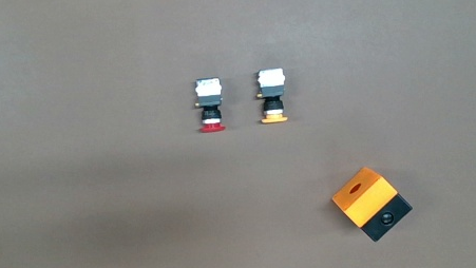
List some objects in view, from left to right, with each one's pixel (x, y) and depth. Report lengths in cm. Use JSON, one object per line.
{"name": "orange and black block", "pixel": [271, 81], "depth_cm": 58.3}
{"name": "orange and black block", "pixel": [368, 199], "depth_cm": 55.9}

